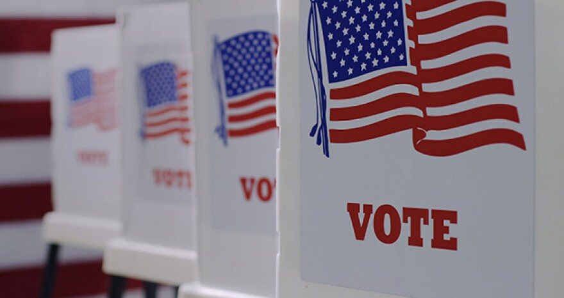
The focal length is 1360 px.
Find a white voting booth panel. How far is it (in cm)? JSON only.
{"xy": [85, 136], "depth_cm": 348.4}
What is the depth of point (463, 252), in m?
1.71
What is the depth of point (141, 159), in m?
2.86
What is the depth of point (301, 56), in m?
1.87
